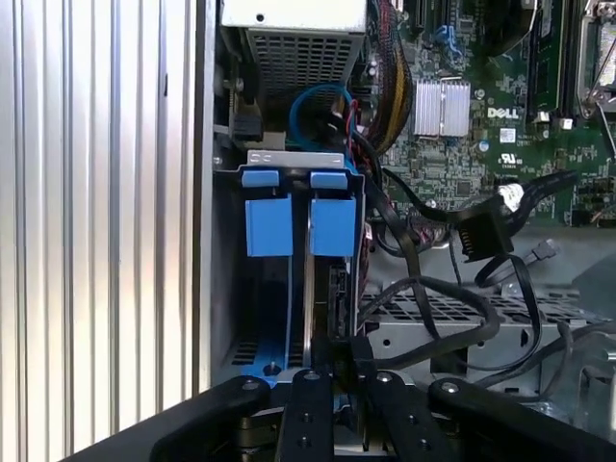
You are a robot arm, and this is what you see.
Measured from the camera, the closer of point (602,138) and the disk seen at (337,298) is the disk seen at (337,298).
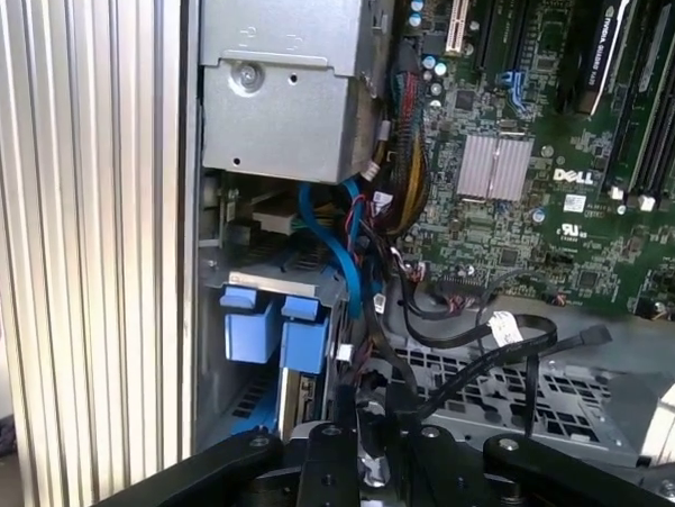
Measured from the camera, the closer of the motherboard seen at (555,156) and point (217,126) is point (217,126).
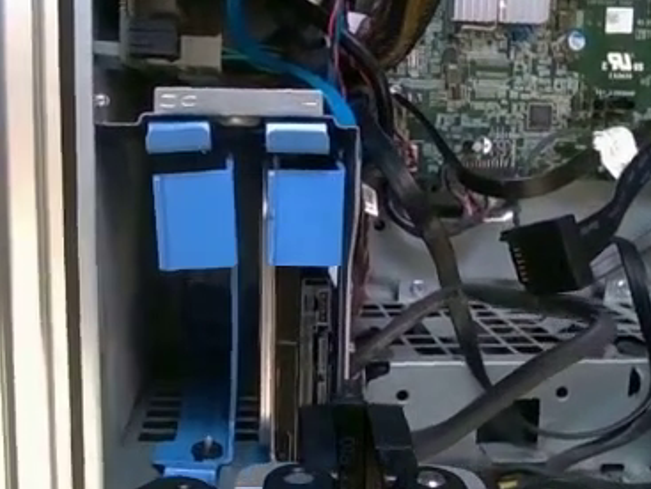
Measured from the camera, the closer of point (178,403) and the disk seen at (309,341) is the disk seen at (309,341).
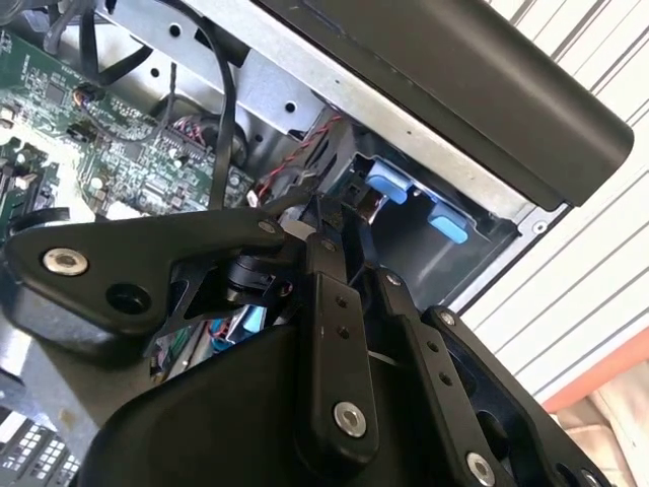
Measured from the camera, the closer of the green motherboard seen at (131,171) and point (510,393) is point (510,393).
